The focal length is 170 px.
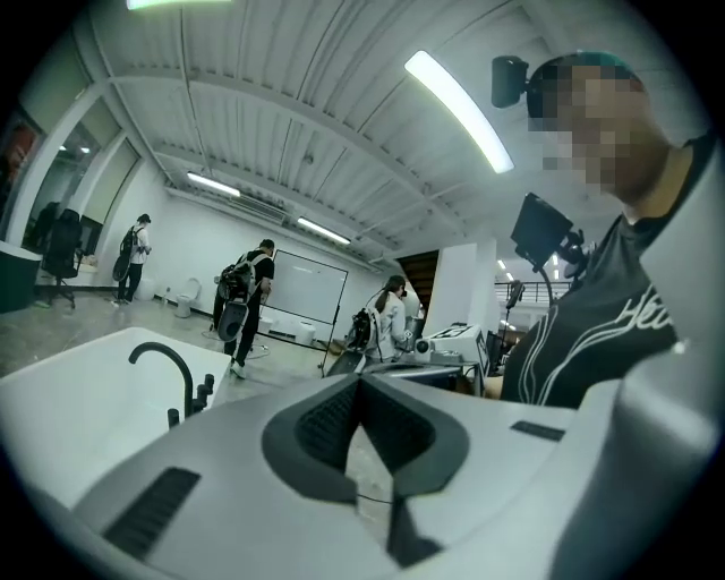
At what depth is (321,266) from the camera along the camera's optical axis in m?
2.506

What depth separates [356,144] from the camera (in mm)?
1366

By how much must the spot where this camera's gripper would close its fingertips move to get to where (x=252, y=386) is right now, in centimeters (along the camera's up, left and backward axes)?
(-94.6, 111.3, -134.0)

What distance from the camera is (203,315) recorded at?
293.0 centimetres

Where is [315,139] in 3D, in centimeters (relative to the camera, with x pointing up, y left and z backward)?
(170.7, 49.7, -153.2)

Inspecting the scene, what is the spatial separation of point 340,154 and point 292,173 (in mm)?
922

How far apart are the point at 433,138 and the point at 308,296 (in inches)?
95.34

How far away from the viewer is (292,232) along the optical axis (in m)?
3.703

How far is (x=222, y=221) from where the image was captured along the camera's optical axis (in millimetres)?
3081

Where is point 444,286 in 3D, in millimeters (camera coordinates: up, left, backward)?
(67, -1413, -2656)

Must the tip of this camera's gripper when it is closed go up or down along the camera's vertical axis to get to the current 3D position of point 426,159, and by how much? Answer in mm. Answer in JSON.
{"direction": "up", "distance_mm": 1435}

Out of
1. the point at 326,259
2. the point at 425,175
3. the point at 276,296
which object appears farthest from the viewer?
the point at 326,259

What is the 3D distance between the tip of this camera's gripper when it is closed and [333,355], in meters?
3.664

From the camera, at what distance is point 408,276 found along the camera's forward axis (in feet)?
13.382

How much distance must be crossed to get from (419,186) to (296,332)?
147.94 inches

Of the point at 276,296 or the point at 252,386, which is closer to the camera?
the point at 252,386

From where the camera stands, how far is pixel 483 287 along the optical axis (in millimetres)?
1839

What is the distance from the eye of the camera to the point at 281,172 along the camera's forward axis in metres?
2.178

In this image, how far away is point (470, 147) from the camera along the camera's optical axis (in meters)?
1.146

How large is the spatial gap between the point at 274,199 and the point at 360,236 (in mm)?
1887

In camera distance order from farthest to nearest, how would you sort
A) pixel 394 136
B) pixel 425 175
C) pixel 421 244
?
pixel 421 244 > pixel 425 175 > pixel 394 136

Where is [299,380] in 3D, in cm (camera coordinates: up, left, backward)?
(-115.1, 76.2, -196.6)

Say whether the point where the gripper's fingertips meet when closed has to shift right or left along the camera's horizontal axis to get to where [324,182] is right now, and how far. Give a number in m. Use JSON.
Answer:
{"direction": "left", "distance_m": 0.529}

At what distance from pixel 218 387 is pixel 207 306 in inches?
142.55

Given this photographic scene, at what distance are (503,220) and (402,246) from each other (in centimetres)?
198.7

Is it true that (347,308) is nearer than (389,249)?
No

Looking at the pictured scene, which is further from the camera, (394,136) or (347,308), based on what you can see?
(347,308)
